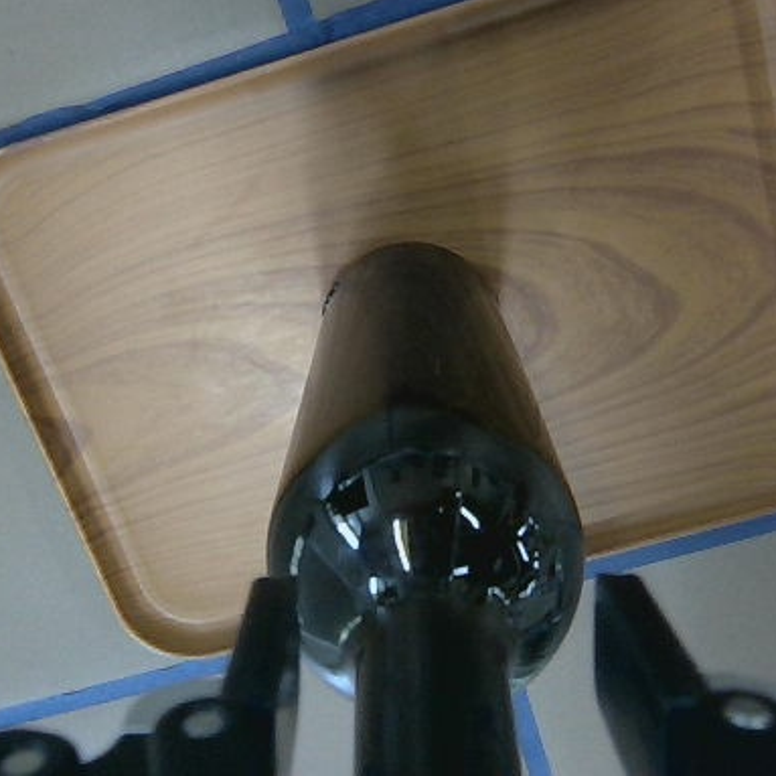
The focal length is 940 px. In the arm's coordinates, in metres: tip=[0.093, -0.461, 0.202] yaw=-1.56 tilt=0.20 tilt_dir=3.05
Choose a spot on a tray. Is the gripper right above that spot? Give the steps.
Tray: at (598, 128)
Spot straight below the gripper: (441, 586)
Error right in the picture ≈ 0.065 m
Error up in the picture ≈ 0.059 m
Picture right, in the arm's axes = (cos(yaw), sin(yaw)) = (cos(-1.56), sin(-1.56)) = (0.011, -1.000)
Picture up, in the arm's axes = (-sin(yaw), cos(yaw)) = (1.000, 0.011)
Move = error right × picture right + error up × picture up = 0.065 × (0.011, -1.000) + 0.059 × (1.000, 0.011) = (0.060, -0.064) m
New position = tip + move = (0.093, -0.461) + (0.060, -0.064) = (0.153, -0.525) m
Length of the move = √(0.060² + (-0.064)²) = 0.088 m
Lined up (within 0.02 m)? 0.088 ≥ 0.02, so no
